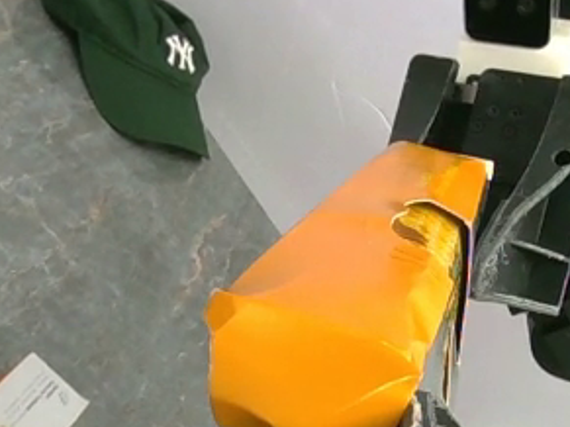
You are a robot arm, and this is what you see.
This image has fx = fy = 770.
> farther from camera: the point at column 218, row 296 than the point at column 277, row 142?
No
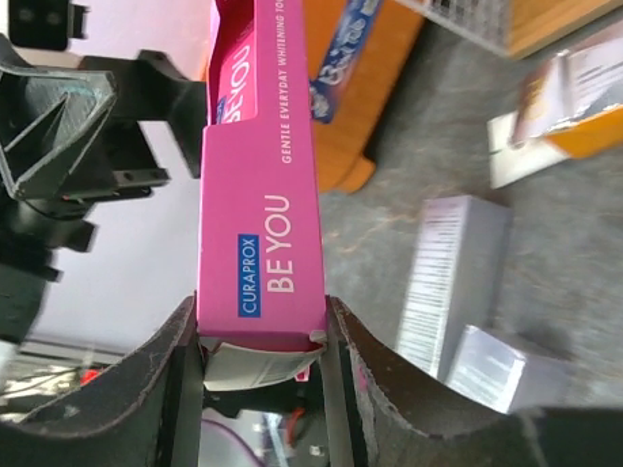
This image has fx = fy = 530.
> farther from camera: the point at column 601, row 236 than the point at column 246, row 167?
Yes
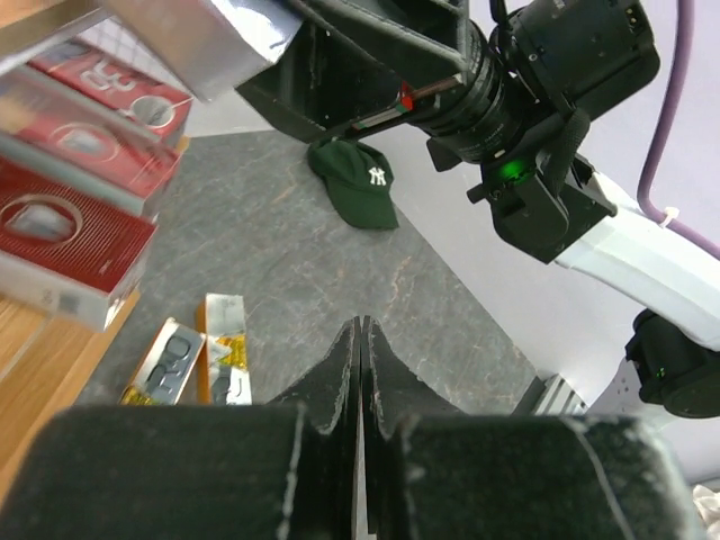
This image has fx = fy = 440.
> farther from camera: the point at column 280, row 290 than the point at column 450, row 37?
Yes
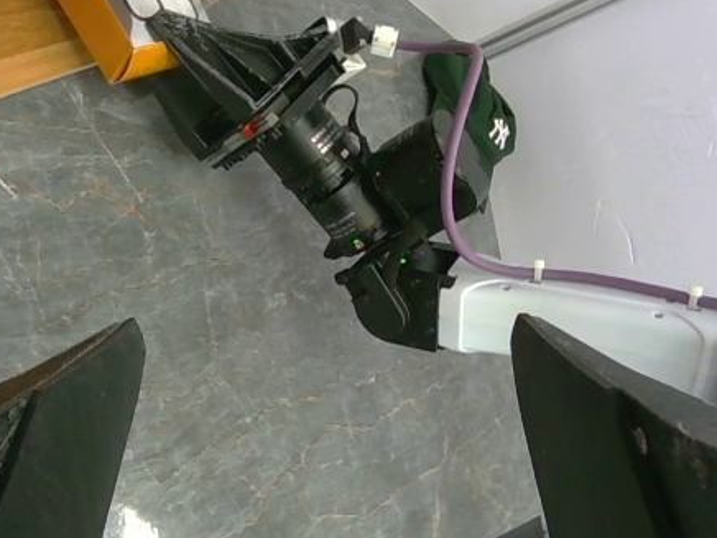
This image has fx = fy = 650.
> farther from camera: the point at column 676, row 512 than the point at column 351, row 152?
No
